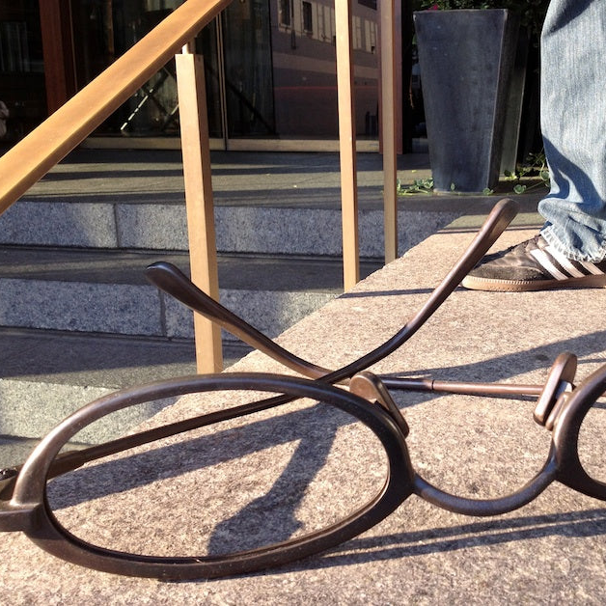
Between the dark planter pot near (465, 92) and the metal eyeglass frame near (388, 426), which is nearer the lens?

The metal eyeglass frame.

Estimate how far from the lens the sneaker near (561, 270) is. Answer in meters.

Around 1.95m.

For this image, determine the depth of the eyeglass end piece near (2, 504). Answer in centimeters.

Around 92cm.

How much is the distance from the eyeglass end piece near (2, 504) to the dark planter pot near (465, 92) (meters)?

Around 3.09m.

